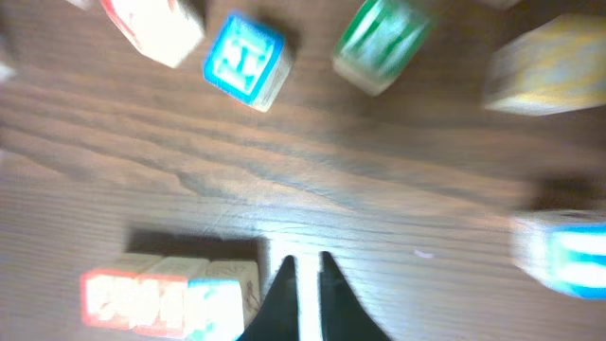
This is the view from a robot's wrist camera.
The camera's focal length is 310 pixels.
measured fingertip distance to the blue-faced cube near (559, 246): 5 inches.
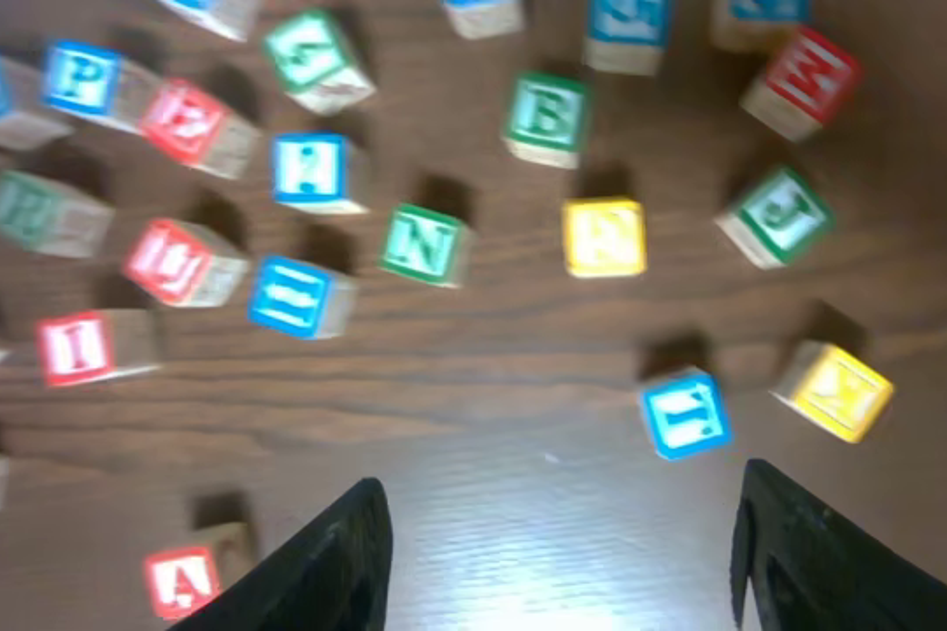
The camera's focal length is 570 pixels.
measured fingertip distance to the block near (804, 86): 9 inches.
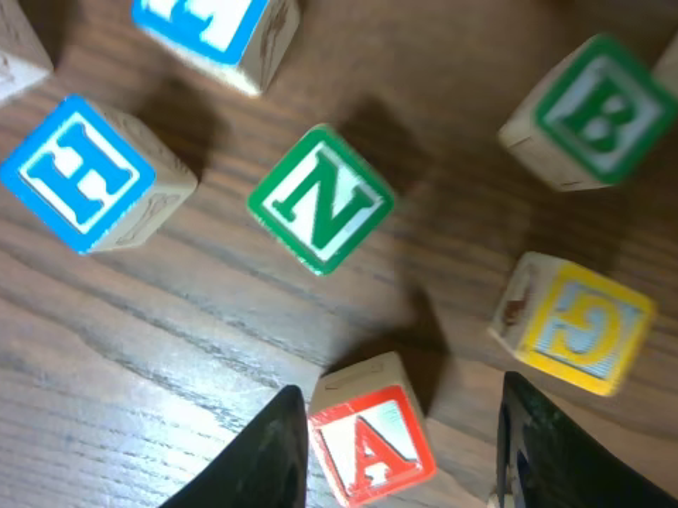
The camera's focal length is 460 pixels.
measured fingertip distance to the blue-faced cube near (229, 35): 4 inches.
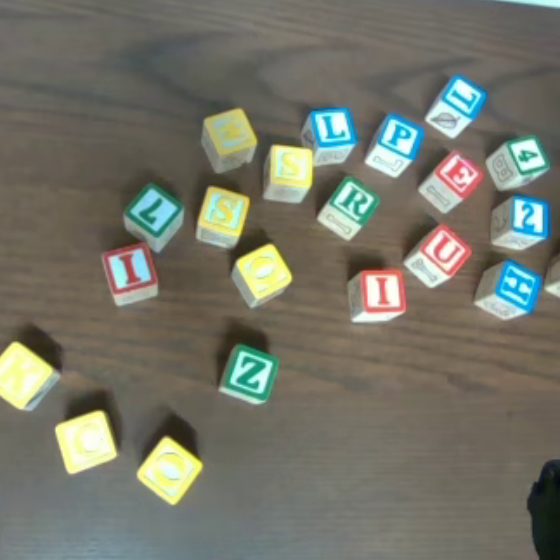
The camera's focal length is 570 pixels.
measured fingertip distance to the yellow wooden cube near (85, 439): 10 inches.
